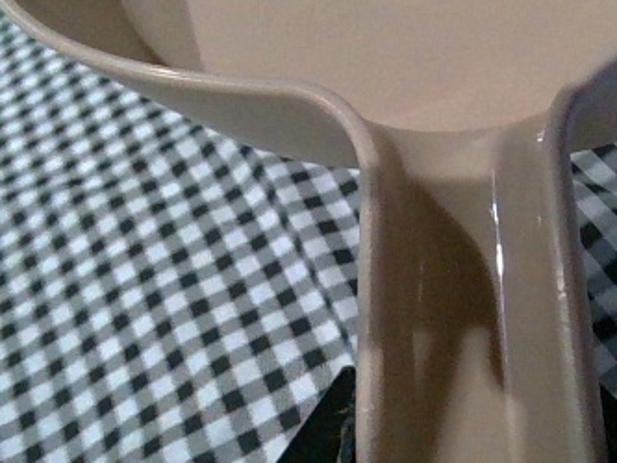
the point at <149, 134> depth estimate - 49.0 cm
the point at <145, 43> z-depth - 20.1 cm
farther of the point at <354, 84> and the point at <371, 347> - The point at <354, 84>
the point at <371, 347> to the point at <319, 284> dist - 27.4 cm
deeper object, the point at <113, 278> vs the point at <319, 284> - The point at <113, 278>
camera range to the point at <616, 421> - 8.4 cm
estimated 3D distance, the point at <354, 84> to the point at <145, 43> - 6.0 cm
